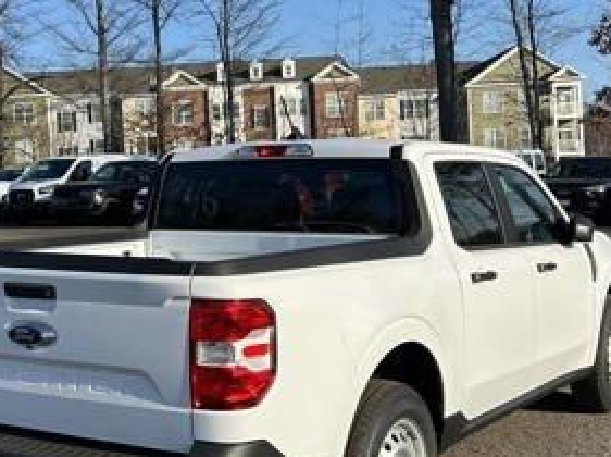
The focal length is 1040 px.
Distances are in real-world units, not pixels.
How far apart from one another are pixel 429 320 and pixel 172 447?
54.9 inches

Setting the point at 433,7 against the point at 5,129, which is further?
the point at 5,129

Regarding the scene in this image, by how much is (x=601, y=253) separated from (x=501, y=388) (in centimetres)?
196

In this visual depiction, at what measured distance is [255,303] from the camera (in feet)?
11.5

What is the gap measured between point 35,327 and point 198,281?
0.78 metres

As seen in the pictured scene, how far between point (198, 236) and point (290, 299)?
204 cm

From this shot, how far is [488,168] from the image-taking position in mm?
5663

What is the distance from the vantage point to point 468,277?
4916mm

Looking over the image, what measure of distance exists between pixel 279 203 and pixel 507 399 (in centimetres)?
153

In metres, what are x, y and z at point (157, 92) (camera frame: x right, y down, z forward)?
(-6.55, -6.01, 45.57)

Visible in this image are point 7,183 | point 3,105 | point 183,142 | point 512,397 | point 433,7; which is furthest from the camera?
point 183,142

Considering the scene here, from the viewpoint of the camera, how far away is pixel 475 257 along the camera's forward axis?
5.07 m

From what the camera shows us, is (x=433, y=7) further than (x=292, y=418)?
Yes

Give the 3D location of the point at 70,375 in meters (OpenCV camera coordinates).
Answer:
(-0.87, 0.54, 3.80)

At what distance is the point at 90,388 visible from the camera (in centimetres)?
374

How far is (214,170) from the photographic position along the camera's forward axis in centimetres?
562

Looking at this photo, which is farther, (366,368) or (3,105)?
(3,105)

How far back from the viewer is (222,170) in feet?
18.3

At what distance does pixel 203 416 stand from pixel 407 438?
1202 millimetres

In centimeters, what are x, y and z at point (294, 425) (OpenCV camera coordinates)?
(-4, 69, 367)

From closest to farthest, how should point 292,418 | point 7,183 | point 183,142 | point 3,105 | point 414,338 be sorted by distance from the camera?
1. point 292,418
2. point 414,338
3. point 7,183
4. point 3,105
5. point 183,142

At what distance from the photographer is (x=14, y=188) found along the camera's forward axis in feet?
94.4

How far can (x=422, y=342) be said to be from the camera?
444 centimetres
